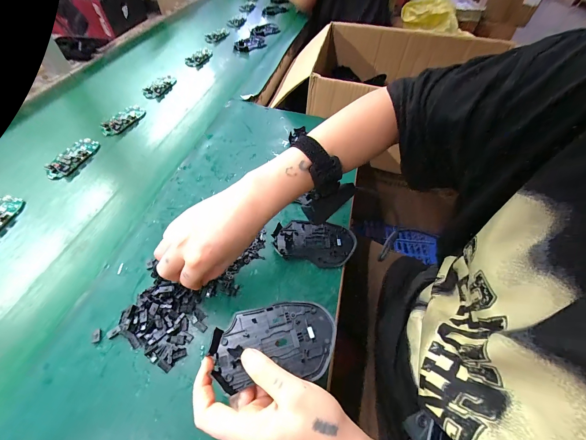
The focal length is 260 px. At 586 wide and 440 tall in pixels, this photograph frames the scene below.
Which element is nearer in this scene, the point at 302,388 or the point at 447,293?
the point at 302,388

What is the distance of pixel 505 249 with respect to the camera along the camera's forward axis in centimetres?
23.6

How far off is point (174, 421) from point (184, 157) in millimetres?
378

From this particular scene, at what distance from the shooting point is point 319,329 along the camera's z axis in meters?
0.257

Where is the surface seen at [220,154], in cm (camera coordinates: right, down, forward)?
(-13.1, -11.8, 47.1)

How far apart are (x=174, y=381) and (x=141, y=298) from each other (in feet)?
0.318

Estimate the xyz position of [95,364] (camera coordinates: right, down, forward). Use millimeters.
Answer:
(-204, 149, 268)

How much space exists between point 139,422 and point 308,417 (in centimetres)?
16.9

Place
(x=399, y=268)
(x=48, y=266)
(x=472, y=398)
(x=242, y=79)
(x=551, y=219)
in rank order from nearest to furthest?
(x=551, y=219) < (x=472, y=398) < (x=48, y=266) < (x=399, y=268) < (x=242, y=79)

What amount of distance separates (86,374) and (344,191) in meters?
0.347

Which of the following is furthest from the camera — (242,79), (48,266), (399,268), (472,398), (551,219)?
(242,79)

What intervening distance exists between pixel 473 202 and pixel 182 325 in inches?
14.19

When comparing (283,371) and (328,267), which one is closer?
(283,371)

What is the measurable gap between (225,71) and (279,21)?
1.247 feet

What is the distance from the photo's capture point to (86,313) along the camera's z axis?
11.65 inches

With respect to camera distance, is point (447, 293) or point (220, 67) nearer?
point (447, 293)

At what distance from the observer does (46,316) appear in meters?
0.294

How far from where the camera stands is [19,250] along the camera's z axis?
344 millimetres

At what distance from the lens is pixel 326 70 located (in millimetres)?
832

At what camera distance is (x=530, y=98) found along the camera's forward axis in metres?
0.205

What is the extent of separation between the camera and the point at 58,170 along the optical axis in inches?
16.94

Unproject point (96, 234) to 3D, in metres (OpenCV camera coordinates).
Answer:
(-0.276, 0.021, 0.367)

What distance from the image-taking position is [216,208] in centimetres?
26.7
